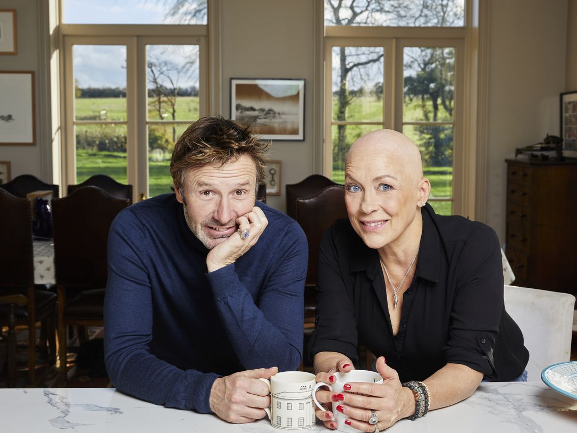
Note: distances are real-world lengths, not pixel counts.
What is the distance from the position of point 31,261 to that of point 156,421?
2.61m

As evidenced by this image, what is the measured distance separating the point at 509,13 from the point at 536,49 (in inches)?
15.8

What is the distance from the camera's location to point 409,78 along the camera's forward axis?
241 inches

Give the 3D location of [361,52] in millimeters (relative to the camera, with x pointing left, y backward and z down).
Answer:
(-670, -6085, -1509)

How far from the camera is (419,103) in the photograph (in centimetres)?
614

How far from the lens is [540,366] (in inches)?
73.0

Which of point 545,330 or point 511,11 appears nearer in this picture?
point 545,330

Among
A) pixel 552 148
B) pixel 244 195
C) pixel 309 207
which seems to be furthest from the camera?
pixel 552 148

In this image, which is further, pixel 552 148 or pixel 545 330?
pixel 552 148

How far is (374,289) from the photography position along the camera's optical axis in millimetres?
1704

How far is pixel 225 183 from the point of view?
5.19 feet

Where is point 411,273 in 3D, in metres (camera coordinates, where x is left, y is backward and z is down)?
(-0.32, -1.72, 0.15)

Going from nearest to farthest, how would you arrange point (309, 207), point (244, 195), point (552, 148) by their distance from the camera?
point (244, 195) → point (309, 207) → point (552, 148)

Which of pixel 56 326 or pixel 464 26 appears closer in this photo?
pixel 56 326

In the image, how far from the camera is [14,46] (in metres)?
5.80

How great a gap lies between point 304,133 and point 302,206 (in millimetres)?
2331

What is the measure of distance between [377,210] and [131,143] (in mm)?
4869

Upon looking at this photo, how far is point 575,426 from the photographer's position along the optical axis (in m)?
1.23

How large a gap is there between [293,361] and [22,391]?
0.62 m

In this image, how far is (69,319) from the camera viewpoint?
3626 mm

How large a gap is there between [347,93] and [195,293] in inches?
183

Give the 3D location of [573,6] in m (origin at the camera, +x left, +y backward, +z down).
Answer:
(-2.49, -5.77, -1.84)

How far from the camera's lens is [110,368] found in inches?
60.1
